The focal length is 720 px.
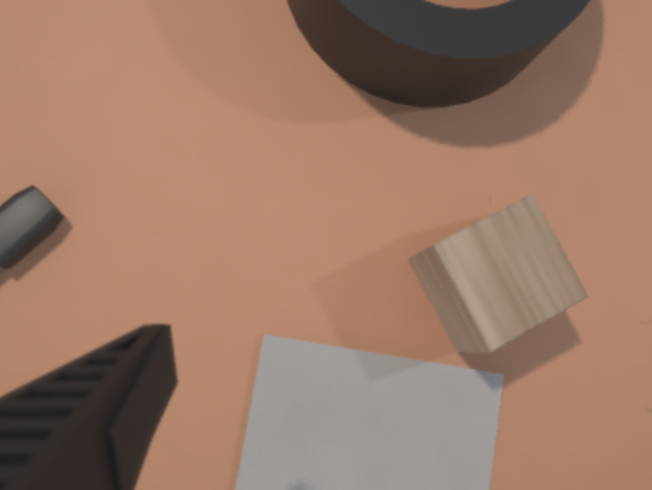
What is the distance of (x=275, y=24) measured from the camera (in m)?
0.27

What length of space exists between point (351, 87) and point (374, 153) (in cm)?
2.6

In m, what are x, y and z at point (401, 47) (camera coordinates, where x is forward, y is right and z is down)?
(0.225, 0.024, -0.062)

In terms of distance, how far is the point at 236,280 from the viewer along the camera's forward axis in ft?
0.84

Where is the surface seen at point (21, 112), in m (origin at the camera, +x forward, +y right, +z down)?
(0.255, -0.105, -0.046)

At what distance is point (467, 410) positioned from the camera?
25.5cm

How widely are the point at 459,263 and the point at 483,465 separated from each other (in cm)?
7.8

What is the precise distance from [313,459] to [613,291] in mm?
128

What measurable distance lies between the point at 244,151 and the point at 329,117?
34mm

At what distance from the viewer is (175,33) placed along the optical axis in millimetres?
265

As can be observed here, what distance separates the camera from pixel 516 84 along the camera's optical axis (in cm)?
27.7

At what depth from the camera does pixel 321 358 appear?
9.92 inches

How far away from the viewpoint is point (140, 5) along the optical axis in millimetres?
265

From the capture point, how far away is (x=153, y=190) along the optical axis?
10.08 inches
